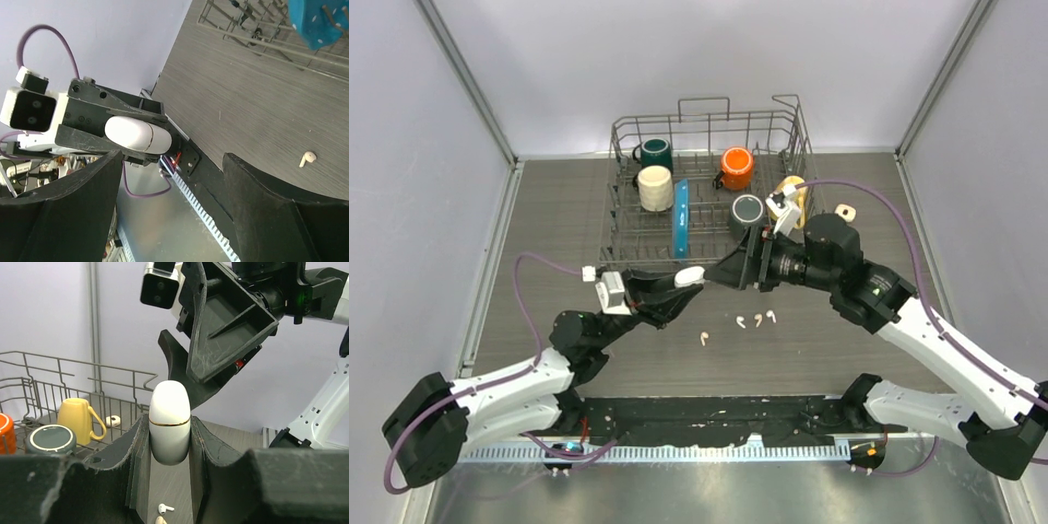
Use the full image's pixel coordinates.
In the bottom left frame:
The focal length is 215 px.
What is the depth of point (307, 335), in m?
0.642
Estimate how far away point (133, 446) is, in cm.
9.0
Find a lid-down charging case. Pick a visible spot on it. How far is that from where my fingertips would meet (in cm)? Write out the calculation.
Where the fingertips would meet: pixel (170, 420), depth ≈ 14.9 cm
Lid-down charging case: pixel (170, 406), depth ≈ 11.1 cm
Ahead = object depth - fingertip depth = 11.1 - 14.9 = -3.8 cm
Right of the fingertips ≈ 0.1 cm
Down from the fingertips ≈ -1.2 cm
Straight-line distance = √(ahead² + right² + down²) = √((-3.8)² + 0.1² + (-1.2)²) = 4.0 cm
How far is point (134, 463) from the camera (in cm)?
8.1
